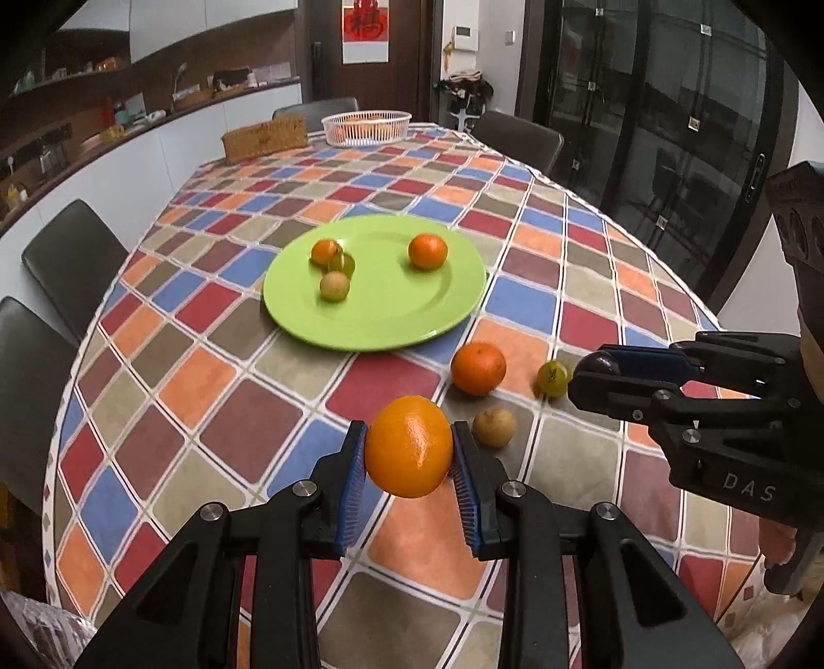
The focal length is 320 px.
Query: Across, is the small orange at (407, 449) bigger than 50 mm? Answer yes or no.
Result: no
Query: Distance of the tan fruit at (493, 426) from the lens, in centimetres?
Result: 19.1
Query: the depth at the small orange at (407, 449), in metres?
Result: 0.101
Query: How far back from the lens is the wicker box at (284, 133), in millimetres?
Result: 700
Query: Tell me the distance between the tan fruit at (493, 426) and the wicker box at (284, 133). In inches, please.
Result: 36.8
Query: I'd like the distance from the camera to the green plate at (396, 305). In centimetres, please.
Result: 28.6
